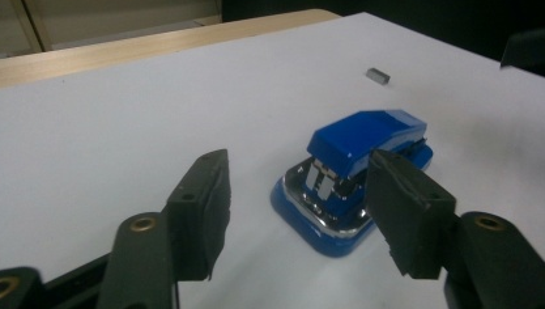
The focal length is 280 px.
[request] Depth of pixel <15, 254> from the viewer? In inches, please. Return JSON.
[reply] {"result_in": 5.1}
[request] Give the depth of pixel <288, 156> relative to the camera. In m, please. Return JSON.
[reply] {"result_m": 0.207}
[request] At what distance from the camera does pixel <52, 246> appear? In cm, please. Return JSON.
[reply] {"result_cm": 13.5}
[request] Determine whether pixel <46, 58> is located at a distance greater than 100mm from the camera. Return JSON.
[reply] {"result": true}
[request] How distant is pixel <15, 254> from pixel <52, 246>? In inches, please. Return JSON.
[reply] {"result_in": 0.6}
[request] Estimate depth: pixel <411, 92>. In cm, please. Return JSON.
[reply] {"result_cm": 31.5}
